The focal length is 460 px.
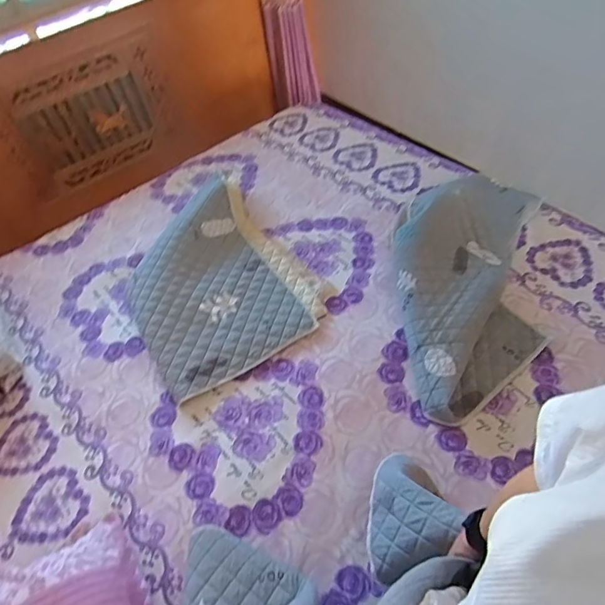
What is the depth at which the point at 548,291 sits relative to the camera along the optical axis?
1.369 m

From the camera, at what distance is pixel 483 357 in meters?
1.214

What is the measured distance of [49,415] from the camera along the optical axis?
1257 millimetres

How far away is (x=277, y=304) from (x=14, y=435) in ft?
2.613

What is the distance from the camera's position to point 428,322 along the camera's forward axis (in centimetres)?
122.5

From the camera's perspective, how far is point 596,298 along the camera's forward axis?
4.414 feet

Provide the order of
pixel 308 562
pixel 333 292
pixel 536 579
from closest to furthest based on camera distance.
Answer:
pixel 536 579 < pixel 308 562 < pixel 333 292

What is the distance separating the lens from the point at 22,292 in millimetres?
1618

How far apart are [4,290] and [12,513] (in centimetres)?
85.1

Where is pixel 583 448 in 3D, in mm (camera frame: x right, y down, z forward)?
(190, 99, 309)

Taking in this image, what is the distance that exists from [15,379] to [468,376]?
50.62 inches

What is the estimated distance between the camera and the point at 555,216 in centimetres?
158.5

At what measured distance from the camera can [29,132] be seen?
87.57 inches

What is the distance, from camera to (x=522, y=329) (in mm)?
1262

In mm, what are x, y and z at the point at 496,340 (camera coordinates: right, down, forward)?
(525, 103, 1239)

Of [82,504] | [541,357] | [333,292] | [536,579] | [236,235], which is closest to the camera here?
[536,579]

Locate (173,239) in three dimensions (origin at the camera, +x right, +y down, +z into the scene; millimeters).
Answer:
(-416, -204, 1478)

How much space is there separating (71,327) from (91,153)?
4.540 feet

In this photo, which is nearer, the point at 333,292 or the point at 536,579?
the point at 536,579

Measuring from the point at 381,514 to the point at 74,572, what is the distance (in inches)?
23.23

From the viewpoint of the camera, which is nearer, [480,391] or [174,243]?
[480,391]

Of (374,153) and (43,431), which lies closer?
(43,431)

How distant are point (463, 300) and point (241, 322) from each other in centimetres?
63.5
